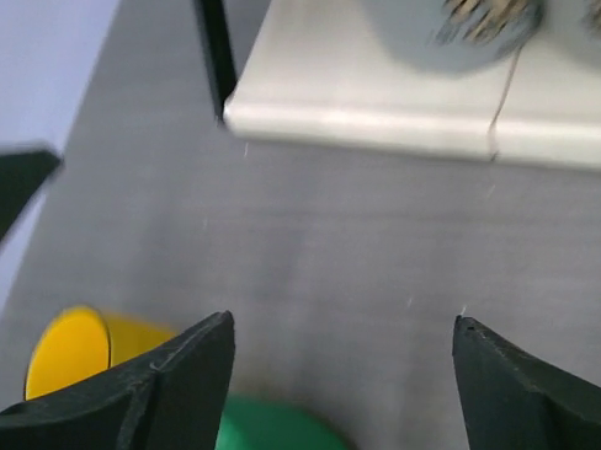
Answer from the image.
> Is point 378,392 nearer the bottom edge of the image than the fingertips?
Yes.
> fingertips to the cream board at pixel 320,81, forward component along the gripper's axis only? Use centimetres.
Still 25.5 centimetres.
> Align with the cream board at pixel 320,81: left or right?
Left, no doubt.
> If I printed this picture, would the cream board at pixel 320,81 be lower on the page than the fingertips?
No.
